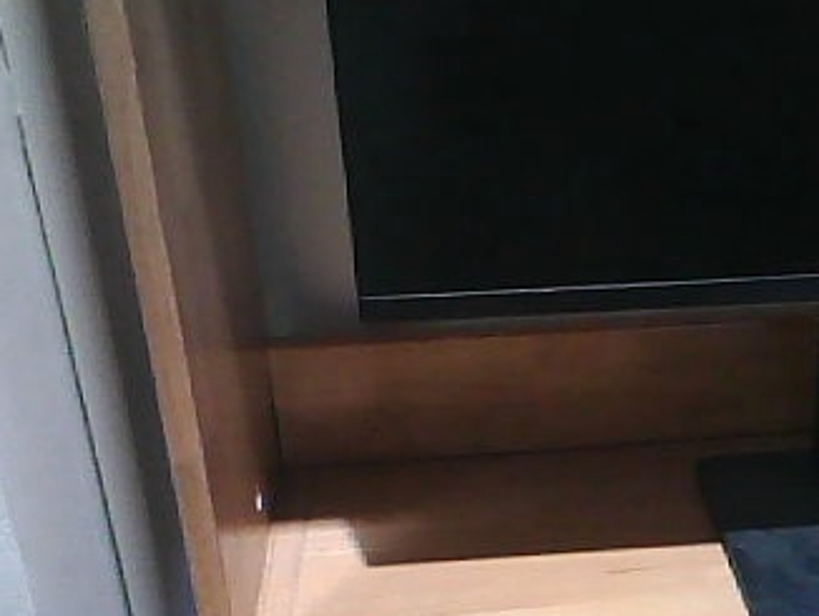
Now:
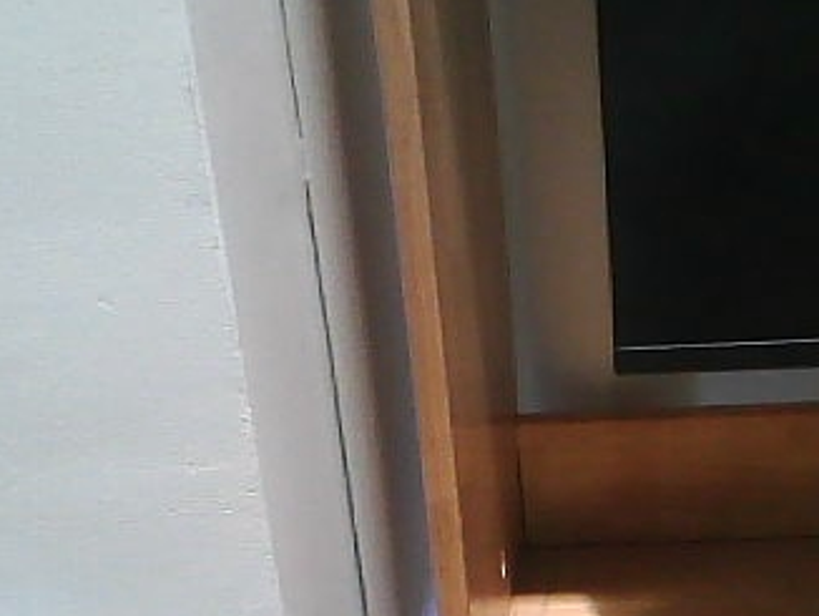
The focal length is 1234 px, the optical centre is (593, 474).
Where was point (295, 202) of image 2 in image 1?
[5, 144]
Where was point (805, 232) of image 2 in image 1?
[540, 186]
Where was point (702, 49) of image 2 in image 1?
[431, 2]
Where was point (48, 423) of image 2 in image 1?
out of view
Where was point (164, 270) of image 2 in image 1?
out of view
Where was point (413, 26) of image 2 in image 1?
out of view
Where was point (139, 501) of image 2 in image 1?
out of view
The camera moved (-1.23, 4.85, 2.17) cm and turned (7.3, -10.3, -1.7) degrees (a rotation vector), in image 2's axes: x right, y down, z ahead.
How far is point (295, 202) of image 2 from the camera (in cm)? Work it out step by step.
Match in image 1: (5, 144)
Lens distortion: small
Without the rotation = (5, 144) rotated by (-7.3, 10.3, 1.7) degrees = (276, 311)
Disparity in y = 311 − 202 = 109 px
Pixels from centre = 311 − 474 = -163 px
Depth = (focal length × move down − pixels from centre × move ahead) / disparity = (1234 × 4.85 − (-163) × 2.17) / 109 = (5984.9 − (-353.71)) / 109 = 6338.61 / 109 = 58.2 cm
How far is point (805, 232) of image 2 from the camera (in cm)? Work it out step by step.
Match in image 1: (540, 186)
Lens distortion: small
Without the rotation = (540, 186) rotated by (-7.3, 10.3, 1.7) degrees = (768, 348)
Disparity in y = 348 − 232 = 116 px
Pixels from centre = 348 − 474 = -126 px
Depth = (focal length × move down − pixels from centre × move ahead) / disparity = (1234 × 4.85 − (-126) × 2.17) / 116 = (5984.9 − (-273.42)) / 116 = 6258.32 / 116 = 54.0 cm
